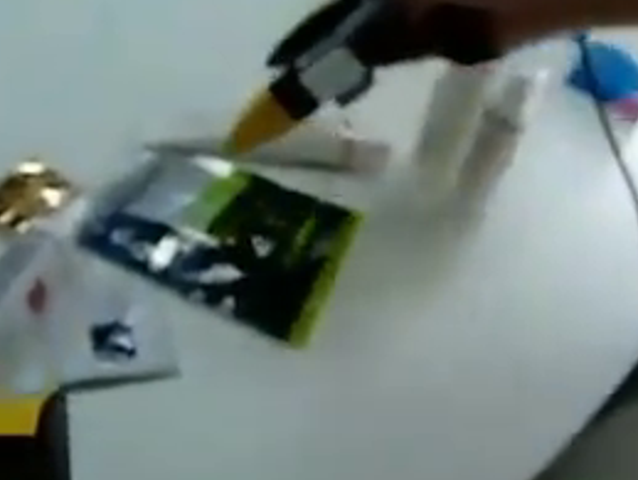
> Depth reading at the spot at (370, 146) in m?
0.384 m
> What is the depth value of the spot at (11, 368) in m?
0.216 m
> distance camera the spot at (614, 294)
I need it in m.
0.358 m
